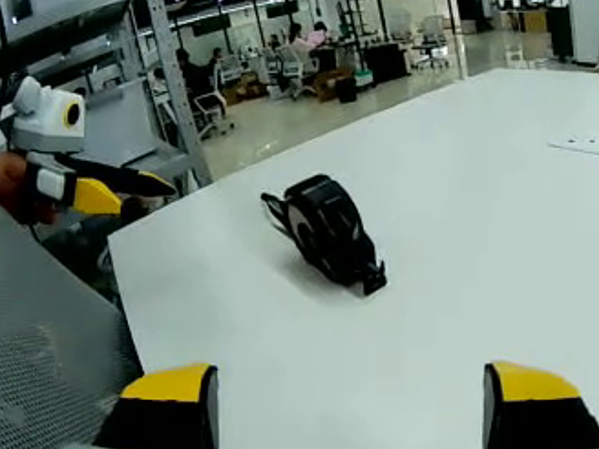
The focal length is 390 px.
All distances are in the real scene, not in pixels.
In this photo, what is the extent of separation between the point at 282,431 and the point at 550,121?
630 mm

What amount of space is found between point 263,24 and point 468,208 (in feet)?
18.025

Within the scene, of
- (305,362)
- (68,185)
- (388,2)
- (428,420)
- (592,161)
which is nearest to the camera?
(428,420)

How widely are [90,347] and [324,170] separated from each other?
1.413 ft

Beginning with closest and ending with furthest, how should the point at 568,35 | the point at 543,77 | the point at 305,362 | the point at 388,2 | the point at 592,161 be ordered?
the point at 305,362 < the point at 592,161 < the point at 543,77 < the point at 568,35 < the point at 388,2

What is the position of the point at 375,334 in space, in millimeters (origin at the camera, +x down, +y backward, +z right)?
(83, -278, 55)

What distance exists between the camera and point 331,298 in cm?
33.0

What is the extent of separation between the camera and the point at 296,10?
5.018 m

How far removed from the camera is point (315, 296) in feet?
1.112

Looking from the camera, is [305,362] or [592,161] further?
[592,161]

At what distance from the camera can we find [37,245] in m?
0.329

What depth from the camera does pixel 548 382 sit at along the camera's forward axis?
0.260ft

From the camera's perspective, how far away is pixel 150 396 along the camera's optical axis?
8.9 cm

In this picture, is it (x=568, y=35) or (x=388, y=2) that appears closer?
(x=568, y=35)

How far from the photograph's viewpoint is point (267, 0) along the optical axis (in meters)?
4.967

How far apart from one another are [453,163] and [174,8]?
18.651ft

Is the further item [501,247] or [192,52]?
[192,52]

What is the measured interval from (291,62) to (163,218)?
470.4cm

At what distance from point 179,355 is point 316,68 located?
15.915 feet

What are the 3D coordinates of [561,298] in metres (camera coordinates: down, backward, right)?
(0.061, -0.240, 0.194)

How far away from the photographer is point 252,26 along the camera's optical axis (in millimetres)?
5029

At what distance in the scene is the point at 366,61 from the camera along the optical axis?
170.30 inches

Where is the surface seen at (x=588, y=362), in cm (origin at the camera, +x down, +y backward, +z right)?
(9.4, -18.5, 17.9)
